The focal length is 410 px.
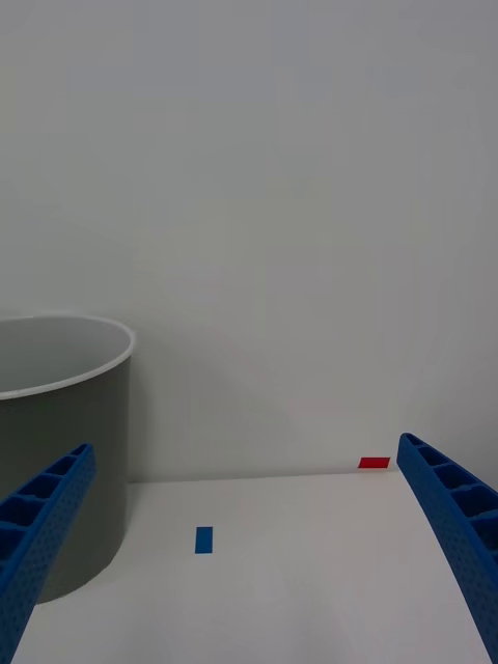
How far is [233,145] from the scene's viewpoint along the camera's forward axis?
1.407ft

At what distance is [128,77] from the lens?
0.399m

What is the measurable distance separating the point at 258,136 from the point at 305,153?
0.053m

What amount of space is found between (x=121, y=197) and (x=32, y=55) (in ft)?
0.488

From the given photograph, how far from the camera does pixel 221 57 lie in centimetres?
40.2

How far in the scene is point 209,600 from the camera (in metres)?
0.387

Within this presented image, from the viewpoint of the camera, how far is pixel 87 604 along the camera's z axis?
1.241 ft

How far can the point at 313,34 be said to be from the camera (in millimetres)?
403

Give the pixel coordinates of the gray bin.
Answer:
[102,477]

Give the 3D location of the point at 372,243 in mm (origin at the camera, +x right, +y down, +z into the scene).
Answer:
(151, -108, 480)

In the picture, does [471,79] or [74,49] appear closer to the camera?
[74,49]

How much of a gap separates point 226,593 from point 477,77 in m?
0.594

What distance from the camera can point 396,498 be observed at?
534 millimetres

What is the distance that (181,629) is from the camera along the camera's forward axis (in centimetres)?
36.1

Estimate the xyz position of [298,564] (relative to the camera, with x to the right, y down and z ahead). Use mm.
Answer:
(57, 244, 429)

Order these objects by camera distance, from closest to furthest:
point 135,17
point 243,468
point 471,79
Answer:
point 135,17 → point 471,79 → point 243,468

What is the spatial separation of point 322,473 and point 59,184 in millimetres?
495

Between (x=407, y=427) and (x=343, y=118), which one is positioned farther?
(x=407, y=427)
